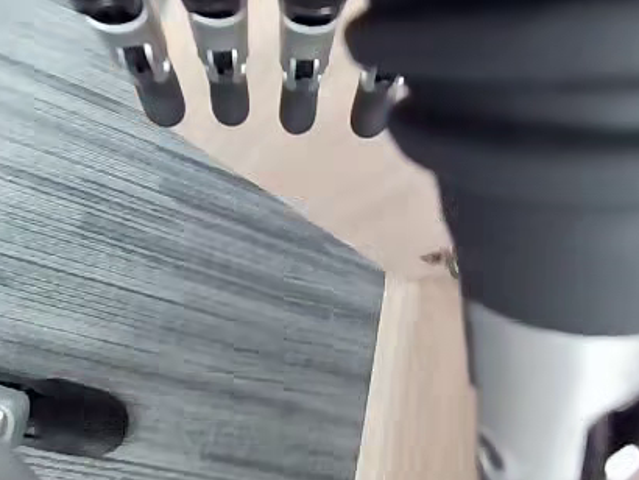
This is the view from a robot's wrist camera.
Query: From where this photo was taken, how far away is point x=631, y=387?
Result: Estimated at 5.1 centimeters.
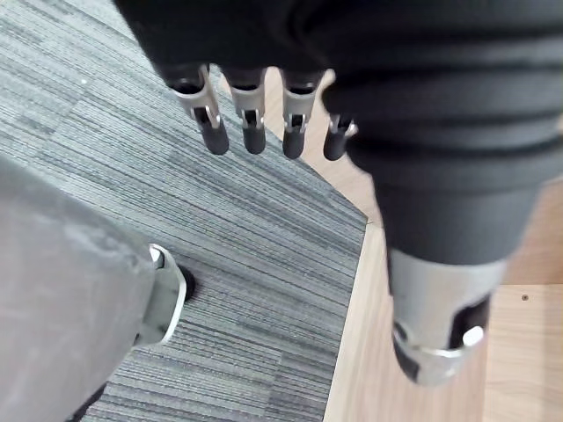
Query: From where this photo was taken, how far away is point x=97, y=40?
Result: Estimated at 45.0 centimeters.
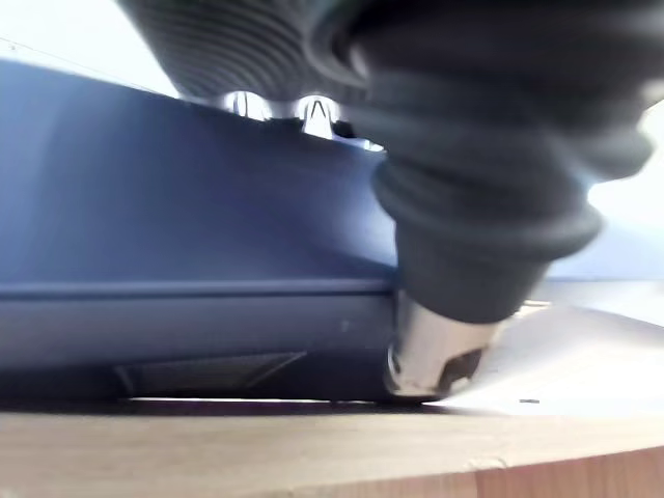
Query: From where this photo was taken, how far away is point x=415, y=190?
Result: Estimated at 5.4 centimeters.
